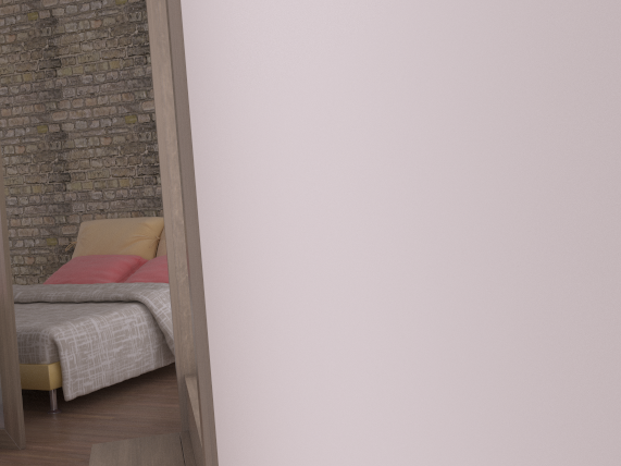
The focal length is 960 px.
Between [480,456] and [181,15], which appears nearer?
[480,456]

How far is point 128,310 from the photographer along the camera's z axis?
6240mm

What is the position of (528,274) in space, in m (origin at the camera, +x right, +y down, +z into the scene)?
(0.08, 0.02, 0.35)

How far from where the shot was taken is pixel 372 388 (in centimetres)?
62

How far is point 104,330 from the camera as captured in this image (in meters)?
5.99

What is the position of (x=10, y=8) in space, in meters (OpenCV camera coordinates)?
(-2.69, -2.02, 8.72)

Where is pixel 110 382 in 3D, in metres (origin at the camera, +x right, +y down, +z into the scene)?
(-1.20, 0.90, 5.99)

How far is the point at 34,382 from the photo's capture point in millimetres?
5688

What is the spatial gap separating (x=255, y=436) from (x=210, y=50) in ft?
2.02

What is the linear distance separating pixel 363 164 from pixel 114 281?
713 centimetres

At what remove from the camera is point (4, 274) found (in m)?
5.03

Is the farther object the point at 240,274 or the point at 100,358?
the point at 100,358

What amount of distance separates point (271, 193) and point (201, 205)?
3.72 feet

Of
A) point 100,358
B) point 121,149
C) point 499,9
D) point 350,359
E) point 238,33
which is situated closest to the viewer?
point 499,9

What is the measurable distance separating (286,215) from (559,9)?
2.05ft

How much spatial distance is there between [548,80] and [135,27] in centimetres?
806

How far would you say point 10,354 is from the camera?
16.6 feet

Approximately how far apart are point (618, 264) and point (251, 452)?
124cm

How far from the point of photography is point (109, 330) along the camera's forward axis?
602cm

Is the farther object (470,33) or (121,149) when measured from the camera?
(121,149)

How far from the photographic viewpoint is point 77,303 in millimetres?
6708

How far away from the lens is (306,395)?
0.89 m

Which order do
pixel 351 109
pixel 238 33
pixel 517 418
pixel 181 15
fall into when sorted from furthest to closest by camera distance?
pixel 181 15, pixel 238 33, pixel 351 109, pixel 517 418
